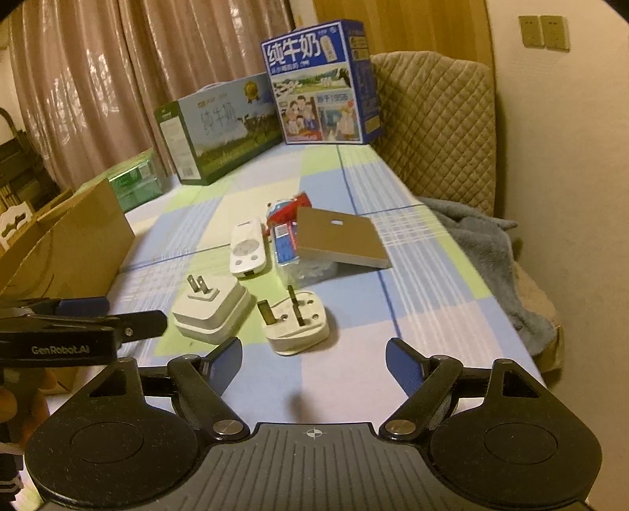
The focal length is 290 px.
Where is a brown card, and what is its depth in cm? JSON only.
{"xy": [326, 235], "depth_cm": 28.6}
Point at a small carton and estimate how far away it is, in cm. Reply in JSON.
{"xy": [319, 70], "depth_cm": 50.7}
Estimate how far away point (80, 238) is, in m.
0.30
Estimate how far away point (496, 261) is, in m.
0.58
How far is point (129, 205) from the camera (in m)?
0.59
